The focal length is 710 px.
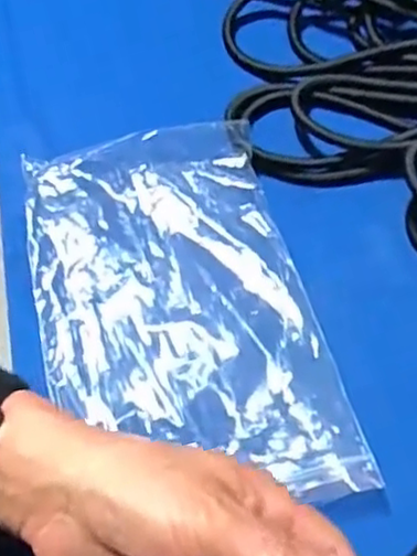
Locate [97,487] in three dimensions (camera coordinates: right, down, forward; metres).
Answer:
(-0.046, 0.085, 0.302)

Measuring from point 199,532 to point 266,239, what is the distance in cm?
19.8

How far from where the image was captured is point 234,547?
29.0 centimetres

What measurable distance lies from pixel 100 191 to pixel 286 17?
0.670 feet

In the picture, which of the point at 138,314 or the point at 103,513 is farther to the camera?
the point at 138,314

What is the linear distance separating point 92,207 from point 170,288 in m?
0.075

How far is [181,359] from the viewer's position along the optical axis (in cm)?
41.1

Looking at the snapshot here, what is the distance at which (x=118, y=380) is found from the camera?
407 millimetres

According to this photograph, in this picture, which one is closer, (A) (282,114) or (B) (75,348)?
(B) (75,348)

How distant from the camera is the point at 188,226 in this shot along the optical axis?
0.441m

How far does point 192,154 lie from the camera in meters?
0.457

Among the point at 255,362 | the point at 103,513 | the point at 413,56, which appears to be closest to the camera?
the point at 103,513

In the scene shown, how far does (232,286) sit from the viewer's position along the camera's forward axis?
0.425 meters

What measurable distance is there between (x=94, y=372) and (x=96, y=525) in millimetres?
119

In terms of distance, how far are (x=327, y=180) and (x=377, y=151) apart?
3.6cm

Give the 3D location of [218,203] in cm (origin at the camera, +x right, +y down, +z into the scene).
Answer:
(0.7, -4.8, 45.5)

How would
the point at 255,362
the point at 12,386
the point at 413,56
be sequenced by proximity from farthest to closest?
1. the point at 413,56
2. the point at 255,362
3. the point at 12,386

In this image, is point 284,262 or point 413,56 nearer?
point 284,262

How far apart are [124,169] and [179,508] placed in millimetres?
230

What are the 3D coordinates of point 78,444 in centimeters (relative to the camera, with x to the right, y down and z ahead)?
(-5.6, 7.1, 31.5)

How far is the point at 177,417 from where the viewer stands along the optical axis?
1.312 feet

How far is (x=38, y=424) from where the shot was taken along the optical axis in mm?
319

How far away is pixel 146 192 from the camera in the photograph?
45.1 cm
